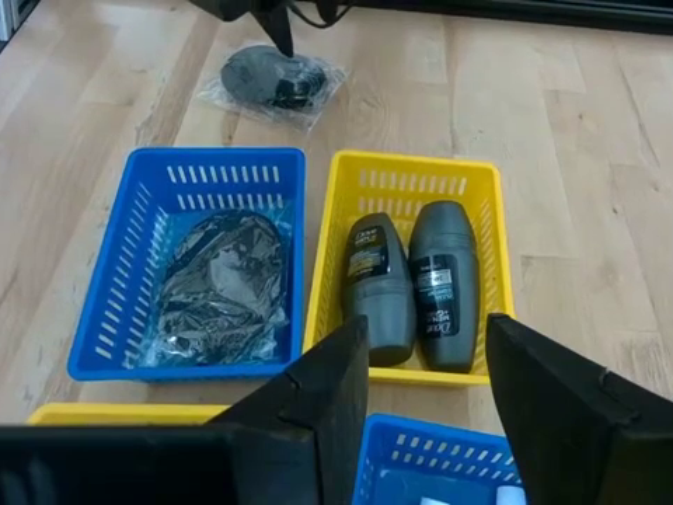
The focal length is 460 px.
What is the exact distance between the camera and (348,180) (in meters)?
0.319

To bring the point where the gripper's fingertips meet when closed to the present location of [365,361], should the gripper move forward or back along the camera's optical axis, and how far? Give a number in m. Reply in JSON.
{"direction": "back", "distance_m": 0.017}

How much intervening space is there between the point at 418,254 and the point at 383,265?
0.092 feet

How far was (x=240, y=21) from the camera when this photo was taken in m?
0.482

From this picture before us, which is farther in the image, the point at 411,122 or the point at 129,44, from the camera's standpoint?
the point at 129,44

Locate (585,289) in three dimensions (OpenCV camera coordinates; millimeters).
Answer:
(182, 27, 314)

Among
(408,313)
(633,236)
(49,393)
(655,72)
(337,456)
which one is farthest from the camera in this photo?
(655,72)

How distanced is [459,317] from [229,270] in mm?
138

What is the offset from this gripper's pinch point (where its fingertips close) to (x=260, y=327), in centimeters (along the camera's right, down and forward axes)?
(-6.2, 2.1, 14.2)

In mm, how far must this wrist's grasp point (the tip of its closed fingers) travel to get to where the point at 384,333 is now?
151

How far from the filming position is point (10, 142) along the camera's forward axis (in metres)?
0.394

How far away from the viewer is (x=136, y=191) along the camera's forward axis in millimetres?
305

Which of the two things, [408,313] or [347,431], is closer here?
[347,431]

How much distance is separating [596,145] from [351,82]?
23.4cm

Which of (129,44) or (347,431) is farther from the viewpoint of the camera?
(129,44)

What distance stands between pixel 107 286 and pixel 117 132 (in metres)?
0.187

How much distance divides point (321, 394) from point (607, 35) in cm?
57.2

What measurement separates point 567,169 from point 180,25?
40.3cm

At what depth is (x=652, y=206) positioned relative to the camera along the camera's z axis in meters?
0.352

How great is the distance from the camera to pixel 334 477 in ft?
0.226

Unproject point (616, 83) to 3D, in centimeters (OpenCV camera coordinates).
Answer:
(28.4, -17.2, 43.3)

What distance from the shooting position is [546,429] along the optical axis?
7.2 cm

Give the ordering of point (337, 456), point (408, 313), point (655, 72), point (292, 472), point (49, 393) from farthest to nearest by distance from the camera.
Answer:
point (655, 72) → point (49, 393) → point (408, 313) → point (337, 456) → point (292, 472)

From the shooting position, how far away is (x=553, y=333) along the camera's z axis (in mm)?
298

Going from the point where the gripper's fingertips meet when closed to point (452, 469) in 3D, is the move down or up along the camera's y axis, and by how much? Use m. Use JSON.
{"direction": "down", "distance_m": 0.097}

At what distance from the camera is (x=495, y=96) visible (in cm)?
42.3

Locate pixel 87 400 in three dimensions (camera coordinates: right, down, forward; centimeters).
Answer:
(-14.7, 8.8, 28.4)
